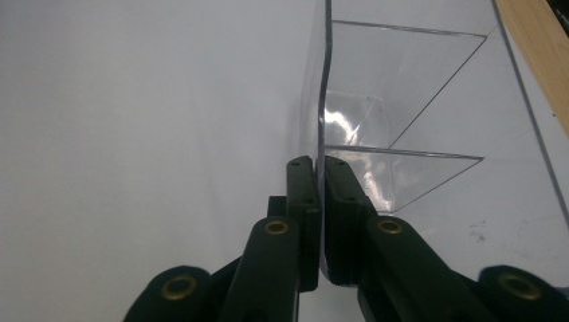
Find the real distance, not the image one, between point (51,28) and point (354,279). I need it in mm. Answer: About 250 millimetres, straight-line.
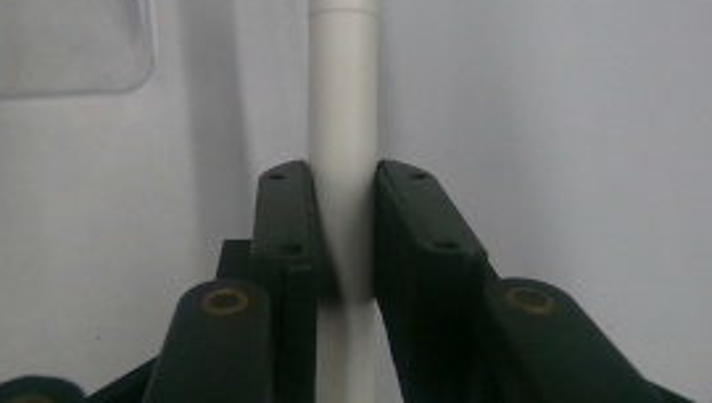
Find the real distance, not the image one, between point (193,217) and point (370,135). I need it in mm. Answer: About 64 millimetres, straight-line.
